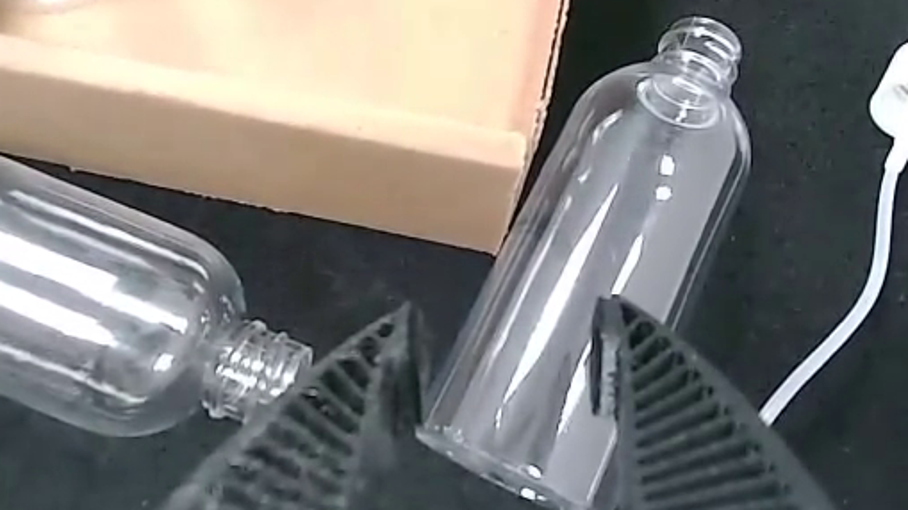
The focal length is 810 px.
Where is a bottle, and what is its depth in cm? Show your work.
Pixel: (625, 214)
Endpoints: (508, 487), (706, 19)
Apparent size = √((706 - 508)² + (487 - 19)²) = 508 px
True size ≈ 10.9 cm
Distance from the camera = focal length × true size / apparent size = 810 × 10.9 / 508 = 17.4 cm
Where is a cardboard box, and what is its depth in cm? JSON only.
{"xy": [323, 32], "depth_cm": 20.7}
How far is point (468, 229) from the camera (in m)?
0.175
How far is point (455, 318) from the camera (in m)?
0.185
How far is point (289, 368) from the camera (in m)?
0.157
